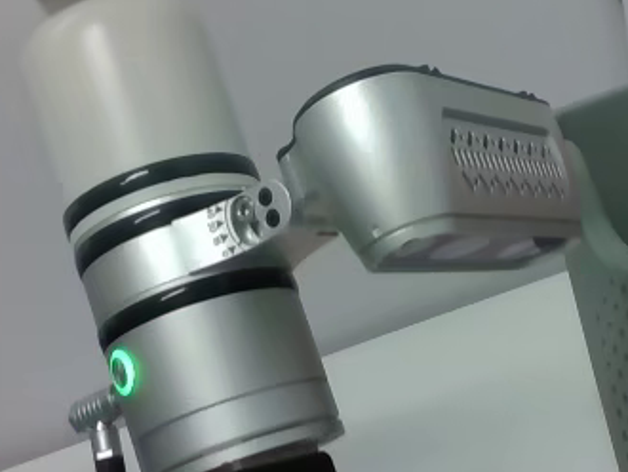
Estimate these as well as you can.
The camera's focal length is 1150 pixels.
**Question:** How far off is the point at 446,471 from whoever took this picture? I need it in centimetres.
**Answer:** Approximately 63.8 centimetres

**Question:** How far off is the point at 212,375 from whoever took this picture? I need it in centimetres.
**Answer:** Approximately 34.0 centimetres

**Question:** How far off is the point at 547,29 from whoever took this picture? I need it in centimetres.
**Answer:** Approximately 87.7 centimetres

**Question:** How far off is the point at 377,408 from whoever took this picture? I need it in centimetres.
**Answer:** Approximately 74.5 centimetres

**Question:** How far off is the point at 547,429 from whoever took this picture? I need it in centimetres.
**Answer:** Approximately 65.0 centimetres

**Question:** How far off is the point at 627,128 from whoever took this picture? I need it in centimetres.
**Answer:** Approximately 49.9 centimetres

